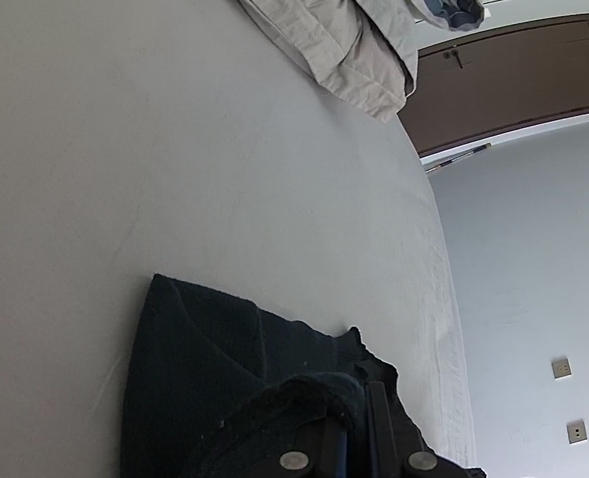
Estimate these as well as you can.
Where along the depth axis is the door @ (514, 74), counting from the camera? Roughly is fine. Answer: about 205 centimetres
I need to know: is the surface at (219, 168) nearer the camera than the bed @ (63, 189) is? Reply YES or NO. Answer: NO
From the camera, how far is the surface at (515, 169)? Roughly is fine. Answer: about 213 centimetres
Would the surface at (496, 385) be more than 300 centimetres from the camera in this shot? Reply YES or NO. Answer: NO
Where along the depth axis is the surface at (464, 206), counting from the camera? Roughly is fine. Answer: about 217 centimetres
Checking: how far is the surface at (325, 282) from my camera right now? Roughly is fine. Answer: about 35 centimetres
depth of the surface at (138, 117)
Roughly is fine. Answer: about 21 centimetres
